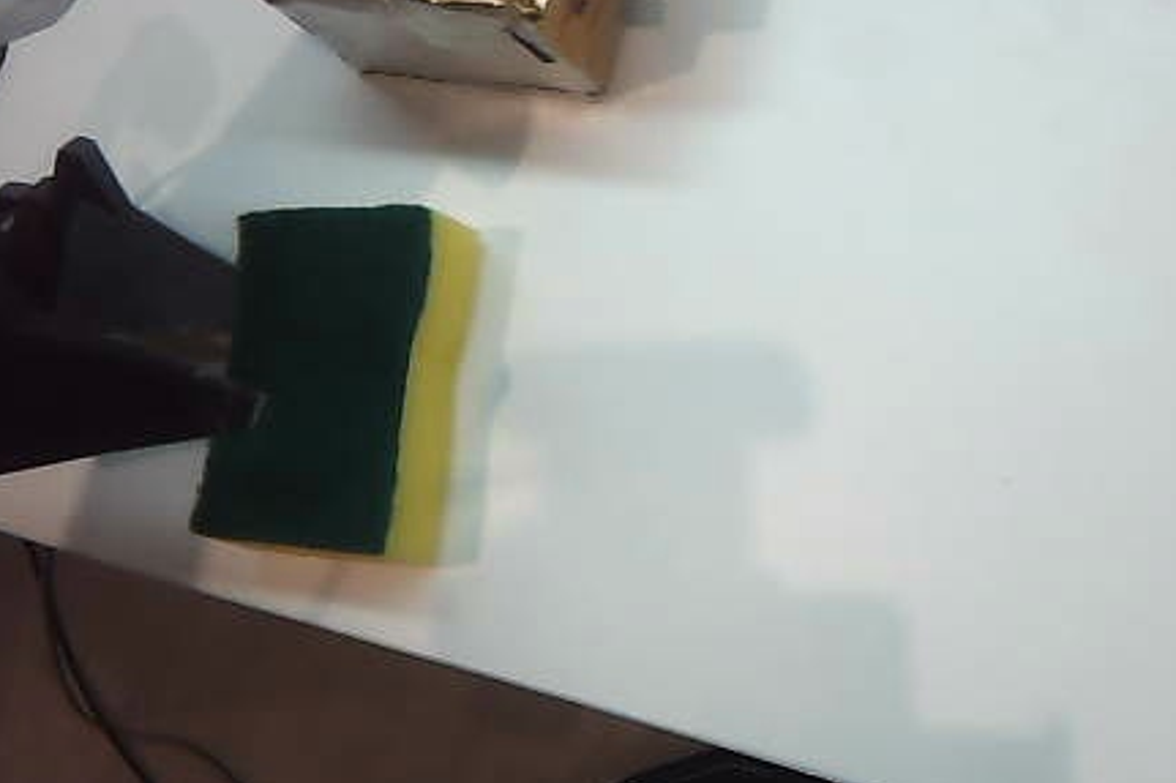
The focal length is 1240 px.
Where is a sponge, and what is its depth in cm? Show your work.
Position in the image: (358, 298)
Opposite edges: (313, 549), (364, 209)
Apparent size = √((364 − 313)² + (549 − 209)²) = 344 px
True size ≈ 10.2 cm
Depth = focal length × true size ÷ apparent size = 1240 × 10.2 ÷ 344 = 36.8 cm
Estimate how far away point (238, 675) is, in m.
1.491
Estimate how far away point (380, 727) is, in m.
1.402
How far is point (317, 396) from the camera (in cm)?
36.8
